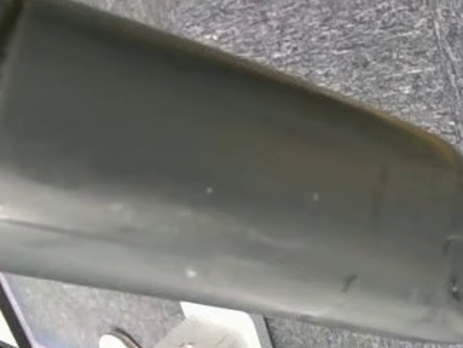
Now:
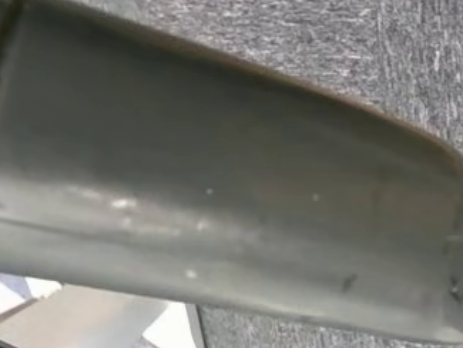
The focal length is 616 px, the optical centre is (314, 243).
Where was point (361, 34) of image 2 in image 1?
[419, 47]
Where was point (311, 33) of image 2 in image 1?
[365, 56]
